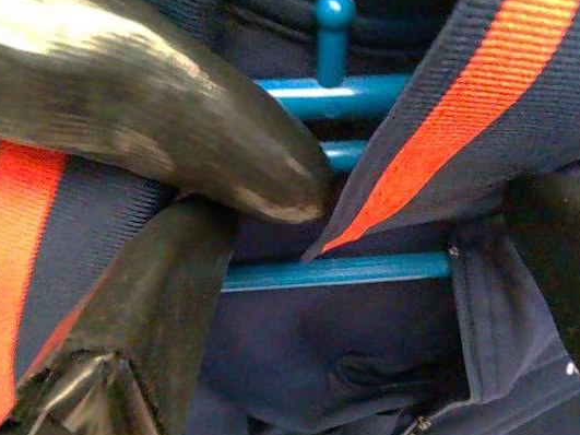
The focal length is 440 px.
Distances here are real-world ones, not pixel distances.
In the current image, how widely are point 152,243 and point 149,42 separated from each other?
0.097 ft

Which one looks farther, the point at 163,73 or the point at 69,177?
the point at 69,177

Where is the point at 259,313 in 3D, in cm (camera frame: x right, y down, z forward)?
(-0.9, 2.8, 12.8)

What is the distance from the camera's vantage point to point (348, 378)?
139 millimetres

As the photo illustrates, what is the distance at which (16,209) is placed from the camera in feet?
0.31

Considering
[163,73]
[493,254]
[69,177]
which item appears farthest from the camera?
[493,254]

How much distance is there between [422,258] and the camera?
4.48 inches

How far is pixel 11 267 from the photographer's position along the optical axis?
0.10 m

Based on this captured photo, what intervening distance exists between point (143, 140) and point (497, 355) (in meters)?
0.10

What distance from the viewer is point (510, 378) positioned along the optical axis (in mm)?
119

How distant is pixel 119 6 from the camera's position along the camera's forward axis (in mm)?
63

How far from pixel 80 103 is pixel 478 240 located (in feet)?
0.31

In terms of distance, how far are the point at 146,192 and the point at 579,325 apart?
81mm

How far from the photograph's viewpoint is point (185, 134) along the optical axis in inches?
2.60

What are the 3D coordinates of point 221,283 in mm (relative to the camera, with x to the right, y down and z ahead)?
(-13, 13, 86)

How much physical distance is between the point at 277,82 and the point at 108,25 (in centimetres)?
3.1

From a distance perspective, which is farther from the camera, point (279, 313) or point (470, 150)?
point (279, 313)

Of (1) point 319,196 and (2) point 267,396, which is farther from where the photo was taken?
(2) point 267,396

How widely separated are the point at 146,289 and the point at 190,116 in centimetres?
2.6

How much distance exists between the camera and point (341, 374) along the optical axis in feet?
0.46

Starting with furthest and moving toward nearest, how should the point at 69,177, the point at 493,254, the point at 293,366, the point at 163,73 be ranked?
the point at 293,366 → the point at 493,254 → the point at 69,177 → the point at 163,73

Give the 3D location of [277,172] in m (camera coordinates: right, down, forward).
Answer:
(-0.002, -0.007, 0.072)

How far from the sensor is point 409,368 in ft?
0.46
